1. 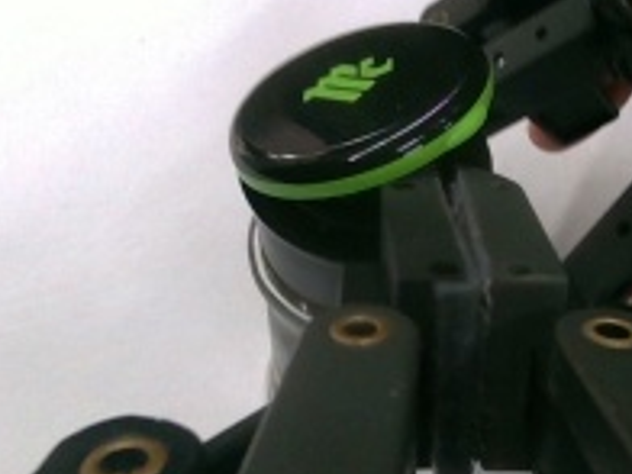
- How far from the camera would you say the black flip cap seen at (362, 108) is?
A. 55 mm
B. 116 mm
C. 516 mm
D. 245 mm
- B. 116 mm
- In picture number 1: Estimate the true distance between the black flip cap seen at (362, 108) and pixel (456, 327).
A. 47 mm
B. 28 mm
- A. 47 mm
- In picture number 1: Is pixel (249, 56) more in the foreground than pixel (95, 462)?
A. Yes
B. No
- B. No
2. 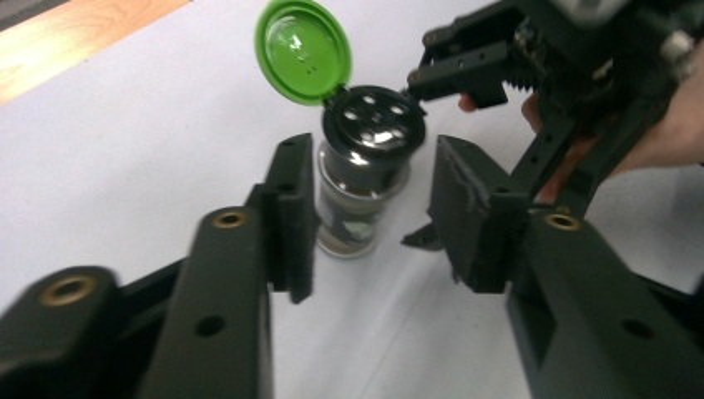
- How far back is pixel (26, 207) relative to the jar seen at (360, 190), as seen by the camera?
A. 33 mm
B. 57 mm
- B. 57 mm
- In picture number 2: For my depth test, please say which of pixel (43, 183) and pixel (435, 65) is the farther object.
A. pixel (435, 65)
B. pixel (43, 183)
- B. pixel (43, 183)
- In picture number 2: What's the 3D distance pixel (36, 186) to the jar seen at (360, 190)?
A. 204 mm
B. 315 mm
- A. 204 mm
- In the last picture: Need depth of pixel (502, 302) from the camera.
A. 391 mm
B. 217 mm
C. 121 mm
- B. 217 mm
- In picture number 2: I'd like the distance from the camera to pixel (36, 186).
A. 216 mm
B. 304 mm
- A. 216 mm
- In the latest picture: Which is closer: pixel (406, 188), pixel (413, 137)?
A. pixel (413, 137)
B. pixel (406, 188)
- A. pixel (413, 137)
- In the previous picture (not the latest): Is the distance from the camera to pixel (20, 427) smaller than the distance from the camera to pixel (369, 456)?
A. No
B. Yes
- A. No
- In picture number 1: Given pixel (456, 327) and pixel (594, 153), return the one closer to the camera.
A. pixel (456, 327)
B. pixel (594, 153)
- A. pixel (456, 327)
